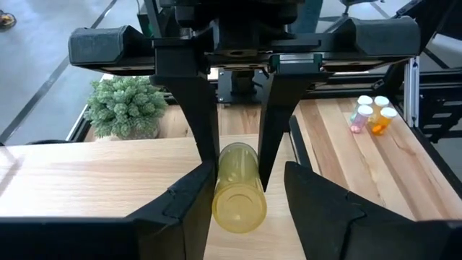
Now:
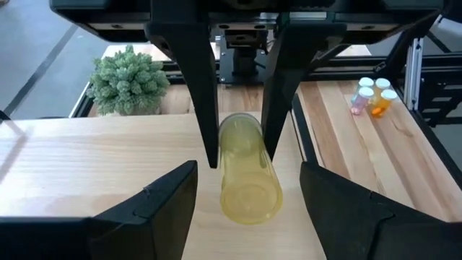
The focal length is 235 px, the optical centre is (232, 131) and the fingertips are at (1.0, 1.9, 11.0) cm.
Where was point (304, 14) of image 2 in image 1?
[293, 56]
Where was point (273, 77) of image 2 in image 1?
[266, 112]
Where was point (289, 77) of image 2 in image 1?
[279, 117]
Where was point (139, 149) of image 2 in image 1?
[137, 175]
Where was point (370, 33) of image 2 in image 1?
[358, 67]
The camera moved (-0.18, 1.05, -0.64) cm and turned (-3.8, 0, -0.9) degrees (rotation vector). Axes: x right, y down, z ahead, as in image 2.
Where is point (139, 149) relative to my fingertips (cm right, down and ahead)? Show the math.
In image 1: (137, 175)
Lens distortion: small
Corrected for the turn = (137, 175) rotated by (3.8, 0, 0.9) degrees = (137, 158)
Disparity in y = 158 - 149 = 9 px, too small to triangulate
Depth by eye: about 28.7 cm
Right of the camera = (x - centre x) * depth / focal length = (139 - 232) * 28.7 / 235 = -11.4 cm
Down from the camera = (y - centre y) * depth / focal length = (149 - 131) * 28.7 / 235 = 2.2 cm
Offset = (right, down, depth) - fingertips = (-11.4, 2.2, 28.7) - (1.0, 1.9, 11.0) = (-12.4, 0.3, 17.7) cm
Between the fingers? no
